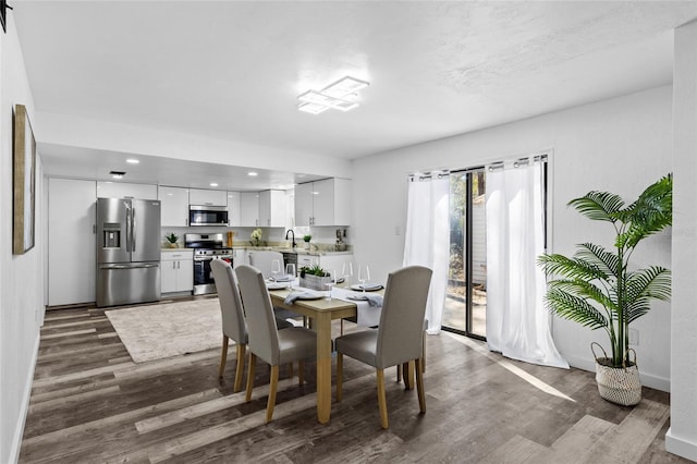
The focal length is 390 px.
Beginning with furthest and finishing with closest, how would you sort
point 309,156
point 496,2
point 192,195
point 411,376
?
point 192,195, point 309,156, point 411,376, point 496,2

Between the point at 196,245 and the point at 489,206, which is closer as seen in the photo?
the point at 489,206

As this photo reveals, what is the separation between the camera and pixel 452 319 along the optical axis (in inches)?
193

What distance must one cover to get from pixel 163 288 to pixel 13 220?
5.50 meters

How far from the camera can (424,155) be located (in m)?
5.03

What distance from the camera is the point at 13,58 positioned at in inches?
80.7

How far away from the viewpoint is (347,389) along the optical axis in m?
3.11

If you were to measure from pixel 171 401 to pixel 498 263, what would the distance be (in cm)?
332

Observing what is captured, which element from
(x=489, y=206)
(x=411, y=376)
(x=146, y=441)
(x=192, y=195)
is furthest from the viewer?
(x=192, y=195)

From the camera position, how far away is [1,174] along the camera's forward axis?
5.45 ft

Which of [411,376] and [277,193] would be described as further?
[277,193]

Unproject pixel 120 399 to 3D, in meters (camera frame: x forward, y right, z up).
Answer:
(2.94, -1.72, -1.26)

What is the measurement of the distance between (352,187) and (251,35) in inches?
158

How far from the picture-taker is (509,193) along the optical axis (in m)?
4.07

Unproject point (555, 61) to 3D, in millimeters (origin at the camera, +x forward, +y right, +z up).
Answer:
(2619, 1397, 1147)

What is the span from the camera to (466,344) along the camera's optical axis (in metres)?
4.35

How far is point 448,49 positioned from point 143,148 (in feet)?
11.0

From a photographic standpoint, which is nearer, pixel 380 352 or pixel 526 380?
pixel 380 352

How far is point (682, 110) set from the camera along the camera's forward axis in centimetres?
222

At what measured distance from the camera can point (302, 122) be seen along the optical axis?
13.2ft

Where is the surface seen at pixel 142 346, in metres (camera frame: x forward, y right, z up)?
(4.16, -2.21, -1.23)

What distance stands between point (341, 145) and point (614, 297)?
344cm

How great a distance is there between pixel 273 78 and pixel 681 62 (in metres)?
2.54
